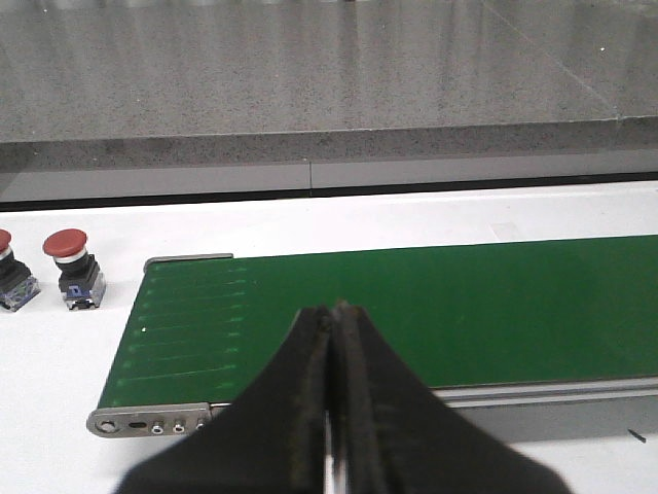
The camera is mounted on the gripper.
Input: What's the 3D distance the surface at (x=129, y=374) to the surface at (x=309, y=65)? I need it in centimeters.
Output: 56.5
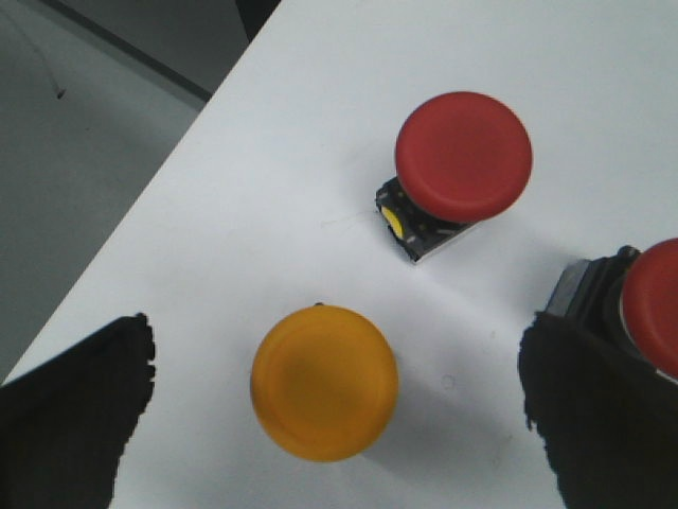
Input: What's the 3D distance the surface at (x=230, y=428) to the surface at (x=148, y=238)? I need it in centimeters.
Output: 8.4
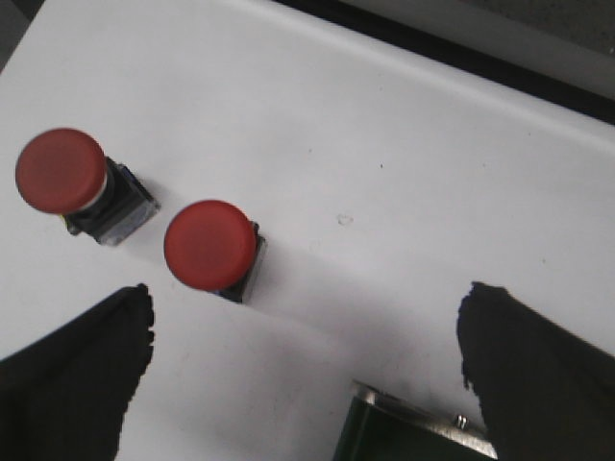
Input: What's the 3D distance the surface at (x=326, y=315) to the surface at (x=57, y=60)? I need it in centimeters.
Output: 23.2
